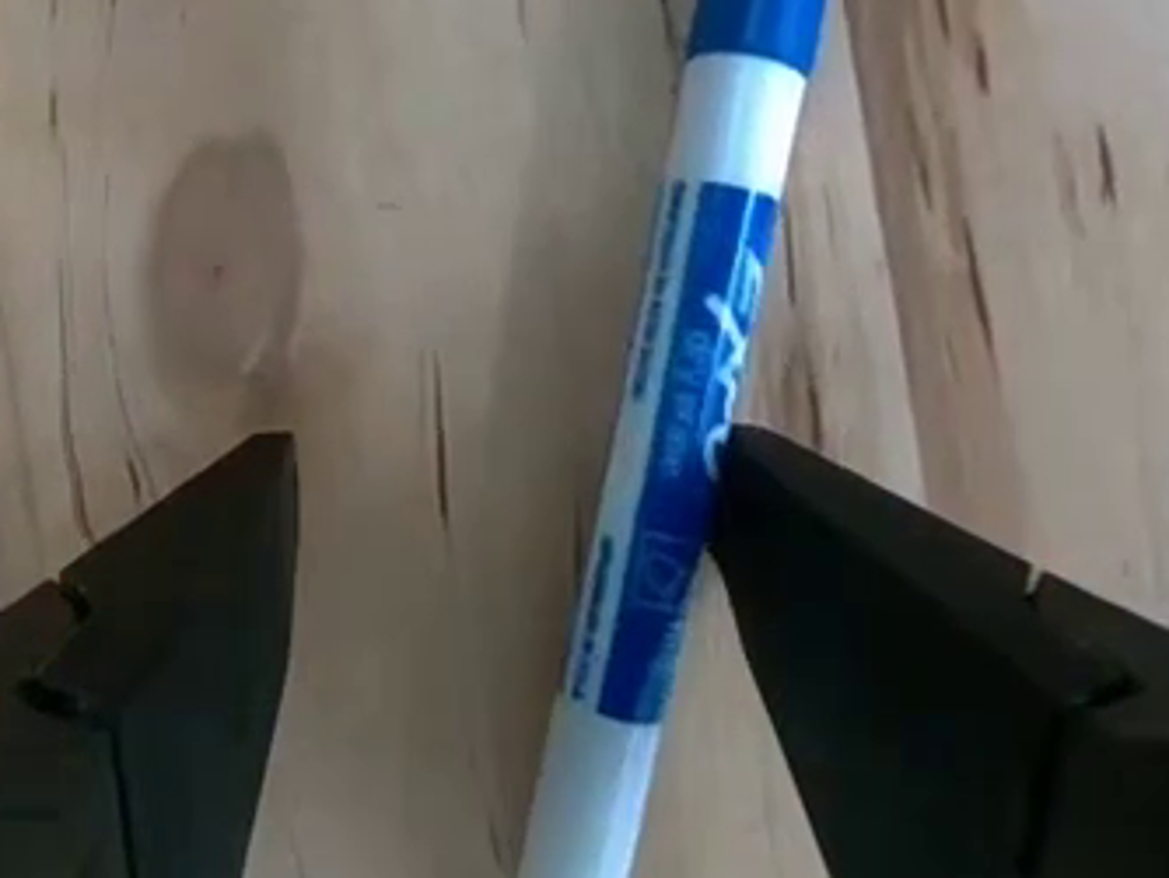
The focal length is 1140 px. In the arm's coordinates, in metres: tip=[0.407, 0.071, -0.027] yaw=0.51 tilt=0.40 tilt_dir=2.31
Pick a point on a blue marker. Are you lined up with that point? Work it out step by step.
Blue marker: at (712, 390)
Where the gripper would land: (529, 469)
Offset right in the image ≈ 0.013 m
Offset up in the image ≈ 0.010 m
Image right, in the arm's axes = (cos(yaw), sin(yaw)) = (cos(0.51), sin(0.51)) = (0.873, 0.488)
Image up, in the arm's axes = (-sin(yaw), cos(yaw)) = (-0.488, 0.873)
Move = offset right · image right + offset up · image up = 0.013 · (0.873, 0.488) + 0.010 · (-0.488, 0.873) = (0.006, 0.015) m
New position = tip + move = (0.407, 0.071) + (0.006, 0.015) = (0.413, 0.086) m
Distance to move = √(0.006² + 0.015²) = 0.016 m
Lined up (within 0.02 m)? 0.016 < 0.02, so yes
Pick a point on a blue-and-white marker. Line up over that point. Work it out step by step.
Blue-and-white marker: at (708, 316)
Where the gripper would land: (529, 469)
Offset right in the image ≈ 0.013 m
Offset up in the image ≈ 0.016 m
Image right, in the arm's axes = (cos(yaw), sin(yaw)) = (cos(0.51), sin(0.51)) = (0.873, 0.488)
Image up, in the arm's axes = (-sin(yaw), cos(yaw)) = (-0.488, 0.873)
Move = offset right · image right + offset up · image up = 0.013 · (0.873, 0.488) + 0.016 · (-0.488, 0.873) = (0.004, 0.020) m
New position = tip + move = (0.407, 0.071) + (0.004, 0.020) = (0.411, 0.091) m
Distance to move = √(0.004² + 0.020²) = 0.02040 m
Lined up before moving (within 0.02 m)? 0.02040 ≥ 0.02, so no
